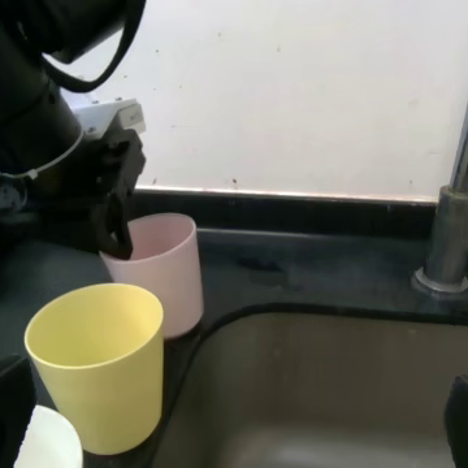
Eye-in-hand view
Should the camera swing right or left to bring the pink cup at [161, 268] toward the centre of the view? left
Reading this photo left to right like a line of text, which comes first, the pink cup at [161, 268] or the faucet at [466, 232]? the pink cup
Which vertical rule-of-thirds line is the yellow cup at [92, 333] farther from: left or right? right
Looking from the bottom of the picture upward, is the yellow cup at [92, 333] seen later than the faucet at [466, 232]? no
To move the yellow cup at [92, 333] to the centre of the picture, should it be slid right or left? right
